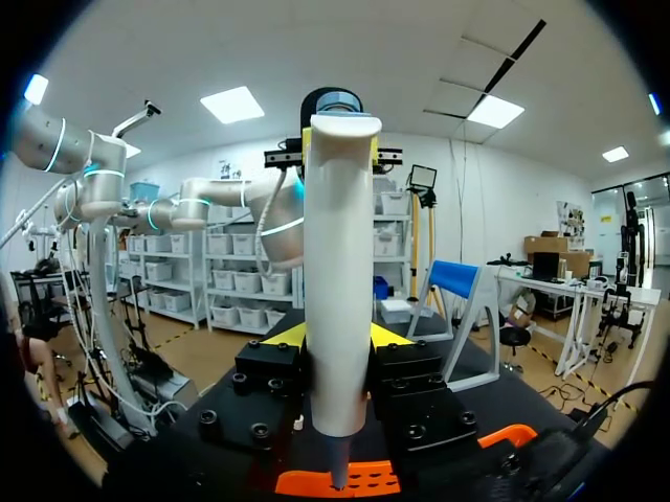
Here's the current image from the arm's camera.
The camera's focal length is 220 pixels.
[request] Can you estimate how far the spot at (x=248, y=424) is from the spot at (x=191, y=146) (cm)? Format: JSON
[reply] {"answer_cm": 392}
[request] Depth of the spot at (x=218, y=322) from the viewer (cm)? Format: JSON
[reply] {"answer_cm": 225}
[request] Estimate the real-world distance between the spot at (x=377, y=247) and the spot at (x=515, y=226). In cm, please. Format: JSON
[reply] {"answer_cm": 239}
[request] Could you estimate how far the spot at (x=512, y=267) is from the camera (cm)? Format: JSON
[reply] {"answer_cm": 181}
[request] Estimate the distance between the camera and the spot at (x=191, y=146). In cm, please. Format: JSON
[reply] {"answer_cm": 273}
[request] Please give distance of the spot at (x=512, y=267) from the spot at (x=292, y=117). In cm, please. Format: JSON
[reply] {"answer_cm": 308}
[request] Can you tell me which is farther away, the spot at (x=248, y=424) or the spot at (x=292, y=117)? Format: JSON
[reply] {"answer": "spot at (x=292, y=117)"}
